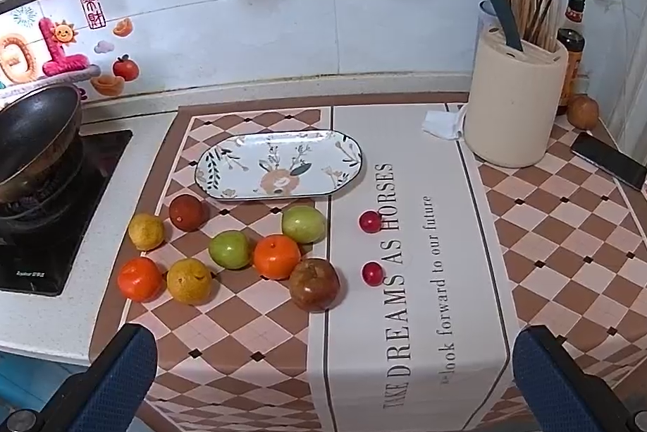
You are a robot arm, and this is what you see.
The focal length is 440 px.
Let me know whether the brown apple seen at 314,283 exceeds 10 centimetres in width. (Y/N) N
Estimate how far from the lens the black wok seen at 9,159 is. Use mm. About 719 millimetres from the camera.
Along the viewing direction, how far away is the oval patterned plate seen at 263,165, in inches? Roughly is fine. Approximately 29 inches.
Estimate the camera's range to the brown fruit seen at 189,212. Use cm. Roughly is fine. I'd say 63 centimetres.
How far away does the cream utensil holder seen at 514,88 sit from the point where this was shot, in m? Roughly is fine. It's about 0.60 metres away.
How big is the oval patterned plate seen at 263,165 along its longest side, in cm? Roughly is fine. Probably 28 centimetres.
